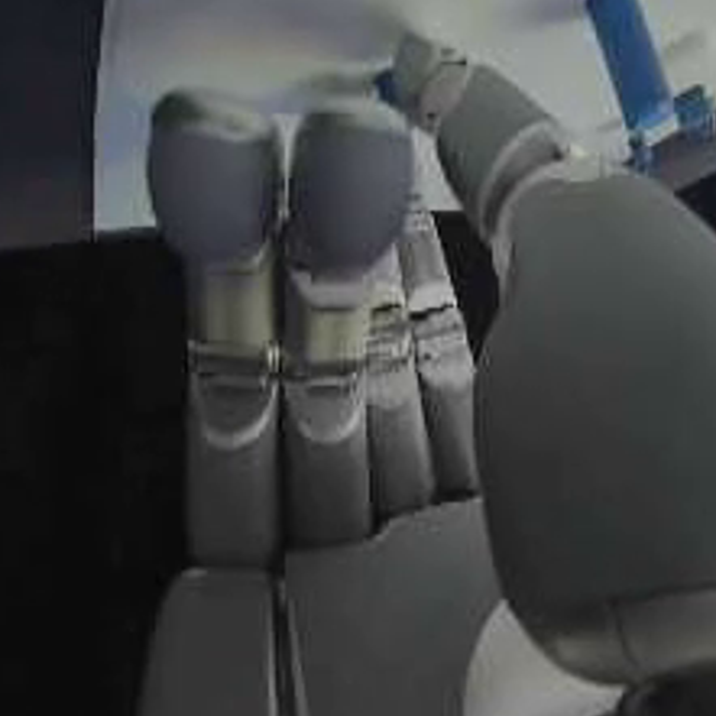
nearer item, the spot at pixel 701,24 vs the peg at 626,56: the peg at 626,56
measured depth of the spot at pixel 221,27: 8.6 cm
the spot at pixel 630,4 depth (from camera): 8.5 cm
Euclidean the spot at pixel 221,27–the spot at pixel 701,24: 19.0 cm
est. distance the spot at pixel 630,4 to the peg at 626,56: 1.4 cm
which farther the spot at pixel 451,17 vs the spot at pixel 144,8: the spot at pixel 451,17
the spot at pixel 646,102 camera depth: 8.7 cm
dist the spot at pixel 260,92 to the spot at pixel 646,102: 10.8 cm
